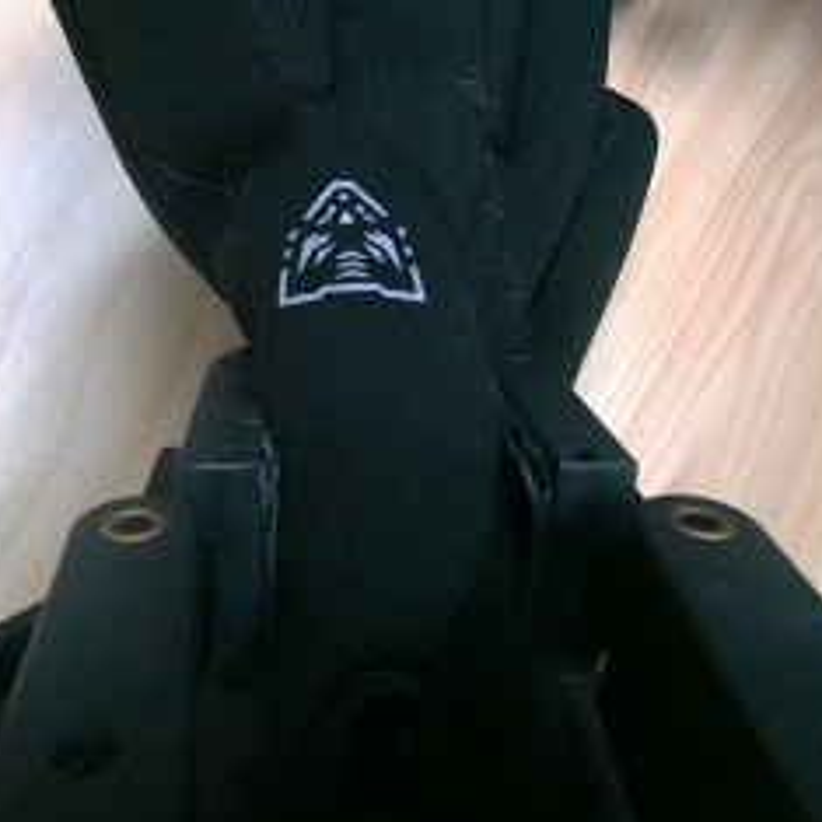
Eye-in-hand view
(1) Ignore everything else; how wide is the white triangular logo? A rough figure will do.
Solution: roughly 15 mm
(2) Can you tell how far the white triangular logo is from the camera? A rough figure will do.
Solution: roughly 91 mm
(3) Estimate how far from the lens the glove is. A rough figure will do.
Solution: roughly 81 mm
